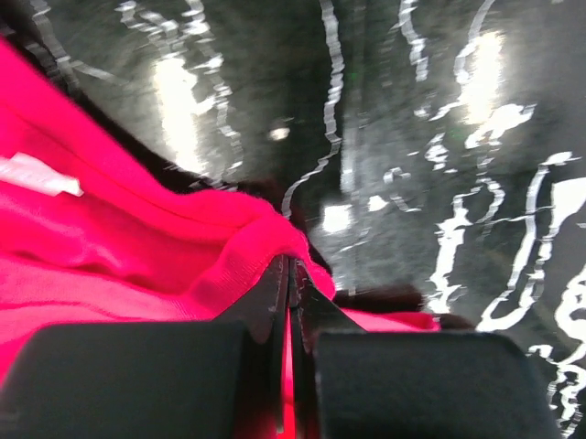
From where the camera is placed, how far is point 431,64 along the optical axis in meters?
0.119

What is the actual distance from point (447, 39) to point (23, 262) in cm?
17.0

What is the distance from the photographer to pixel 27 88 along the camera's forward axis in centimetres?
11.7

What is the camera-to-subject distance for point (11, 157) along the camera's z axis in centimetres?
12.3

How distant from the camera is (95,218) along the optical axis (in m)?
0.132

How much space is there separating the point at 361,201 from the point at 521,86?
0.226 feet

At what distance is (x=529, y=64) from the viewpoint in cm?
11.9

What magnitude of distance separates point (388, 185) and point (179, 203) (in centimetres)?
8.2

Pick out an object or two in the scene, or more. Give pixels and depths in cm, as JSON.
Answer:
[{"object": "red t-shirt", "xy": [137, 247], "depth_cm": 13.8}]

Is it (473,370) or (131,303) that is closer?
(473,370)

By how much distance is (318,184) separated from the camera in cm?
14.1

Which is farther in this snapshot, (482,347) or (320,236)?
(320,236)

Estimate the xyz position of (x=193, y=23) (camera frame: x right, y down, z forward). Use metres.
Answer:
(-0.032, -0.063, 0.112)

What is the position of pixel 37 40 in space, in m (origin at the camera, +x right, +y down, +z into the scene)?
(-0.083, -0.059, 0.114)

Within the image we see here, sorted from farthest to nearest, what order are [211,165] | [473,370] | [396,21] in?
[211,165], [396,21], [473,370]

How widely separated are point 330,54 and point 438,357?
0.356 ft

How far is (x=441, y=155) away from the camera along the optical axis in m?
0.136

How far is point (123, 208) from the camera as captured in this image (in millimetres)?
135
